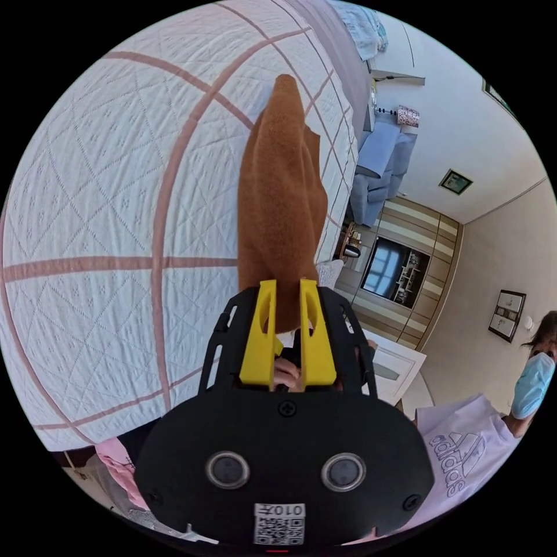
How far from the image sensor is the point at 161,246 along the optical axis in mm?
143

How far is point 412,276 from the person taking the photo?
3.117 meters

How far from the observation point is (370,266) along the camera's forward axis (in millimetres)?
3404

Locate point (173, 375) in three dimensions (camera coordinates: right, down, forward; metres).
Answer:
(-0.168, 0.142, 0.201)

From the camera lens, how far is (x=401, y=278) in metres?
3.221

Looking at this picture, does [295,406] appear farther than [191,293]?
No

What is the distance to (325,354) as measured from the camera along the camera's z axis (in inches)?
2.82

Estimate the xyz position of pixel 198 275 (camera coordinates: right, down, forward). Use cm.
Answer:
(-10.9, -1.2, 20.1)

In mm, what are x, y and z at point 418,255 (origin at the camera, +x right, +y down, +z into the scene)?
(3293, -704, 2995)

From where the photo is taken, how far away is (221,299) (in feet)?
0.844

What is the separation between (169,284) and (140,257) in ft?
0.160

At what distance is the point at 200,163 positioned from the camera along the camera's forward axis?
140 mm

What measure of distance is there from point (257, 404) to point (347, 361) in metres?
0.044

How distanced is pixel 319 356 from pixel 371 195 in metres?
3.324

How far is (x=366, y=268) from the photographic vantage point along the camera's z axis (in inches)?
133.82

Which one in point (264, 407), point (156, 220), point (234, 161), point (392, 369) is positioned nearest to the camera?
point (264, 407)

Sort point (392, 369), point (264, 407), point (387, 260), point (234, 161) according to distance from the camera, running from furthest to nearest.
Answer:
1. point (387, 260)
2. point (392, 369)
3. point (234, 161)
4. point (264, 407)

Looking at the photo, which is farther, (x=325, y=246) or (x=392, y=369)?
(x=392, y=369)

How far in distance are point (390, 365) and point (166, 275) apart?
101.93 inches

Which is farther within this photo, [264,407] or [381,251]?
[381,251]

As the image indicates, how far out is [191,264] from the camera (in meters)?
0.187

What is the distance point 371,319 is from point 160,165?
13.684 ft

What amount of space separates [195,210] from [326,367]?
0.647ft
